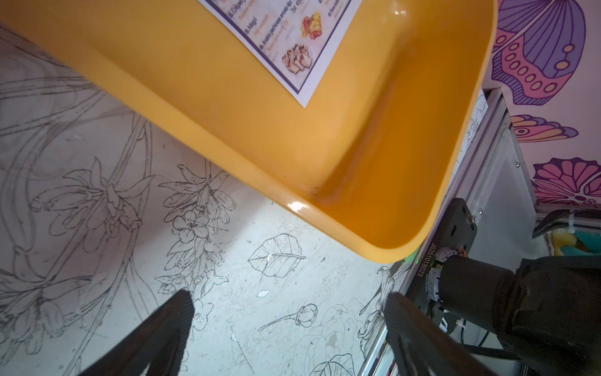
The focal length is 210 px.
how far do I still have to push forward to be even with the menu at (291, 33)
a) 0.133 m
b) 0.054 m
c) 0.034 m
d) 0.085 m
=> a
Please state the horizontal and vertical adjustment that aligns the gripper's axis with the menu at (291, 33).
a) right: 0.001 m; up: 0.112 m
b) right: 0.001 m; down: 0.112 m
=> a
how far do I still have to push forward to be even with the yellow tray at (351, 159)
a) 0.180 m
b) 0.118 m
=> b
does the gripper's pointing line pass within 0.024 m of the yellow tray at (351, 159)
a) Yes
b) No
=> b
